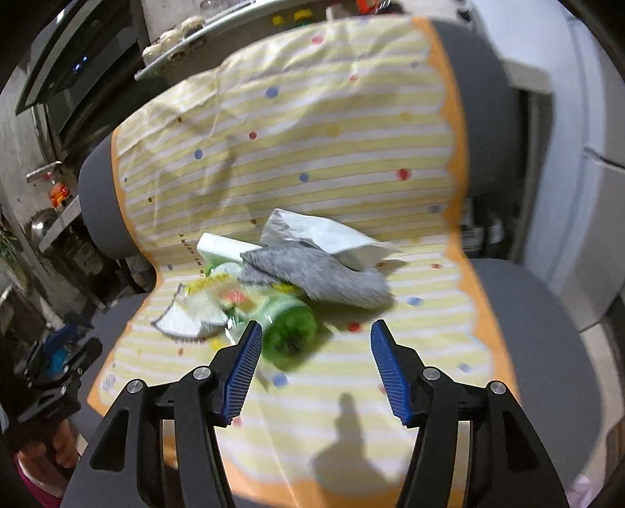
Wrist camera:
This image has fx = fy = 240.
Distance of the surface at (393, 457) from the lens? Roughly is fine. Tell me briefly.
Answer:
The surface at (393, 457) is at a depth of 14 centimetres.
Any idea how far the surface at (417, 227) is from the surface at (428, 448)? Roughly is fine. Answer in a sentence.
Answer:
In the real scene, the surface at (417, 227) and the surface at (428, 448) are separated by 32 centimetres, point to point.
How far off is the surface at (428, 448) from whoever took this picture? Roughly is fine. Answer in a sentence.
Answer:
The camera is separated from the surface at (428, 448) by 4 centimetres.
Find the distance between the surface at (417, 227) and the camera. Roughly is fine. Answer in a sentence.
Answer:
Judging by eye, the surface at (417, 227) is 32 centimetres from the camera.
Could you tell me how far apart the surface at (344, 309) and the surface at (393, 457) really are? Roughly is fine. Answer in a sentence.
Answer:
The estimated distance from the surface at (393, 457) to the surface at (344, 309) is 18 centimetres.
How far into the scene is the surface at (433, 196), counting from the camera? Roughly is fine. Answer in a sentence.
Answer:
From the lens, the surface at (433, 196) is about 28 centimetres away.
In this picture, how far from the camera is the surface at (344, 309)? Roughly is fine. Answer in a sentence.
Answer:
The estimated depth of the surface at (344, 309) from the camera is 28 centimetres.
